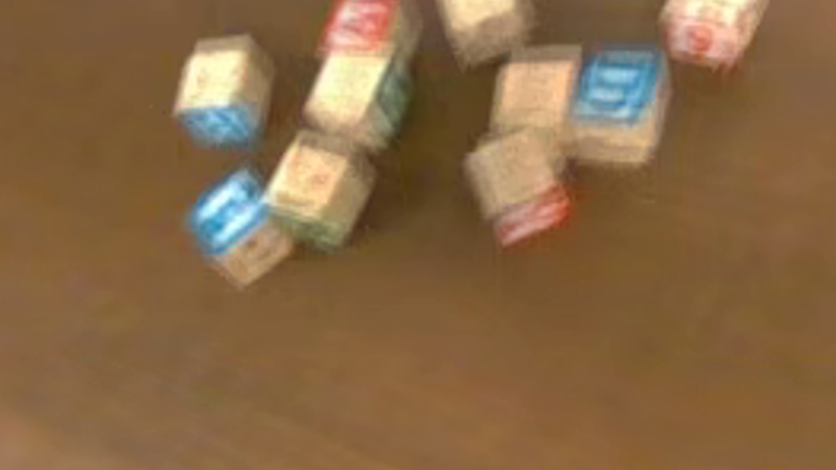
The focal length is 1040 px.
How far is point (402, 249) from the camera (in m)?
0.45
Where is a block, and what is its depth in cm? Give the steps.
Pixel: (236, 233)
Endpoints: (214, 189), (263, 271)
Span in the image = √((263 − 214)² + (271 − 189)²) = 96 px
Real span ≈ 4.2 cm
Depth = focal length × real span ÷ span in the image = 1040 × 4.2 ÷ 96 = 45.5 cm
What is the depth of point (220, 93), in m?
0.48
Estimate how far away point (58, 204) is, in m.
0.52
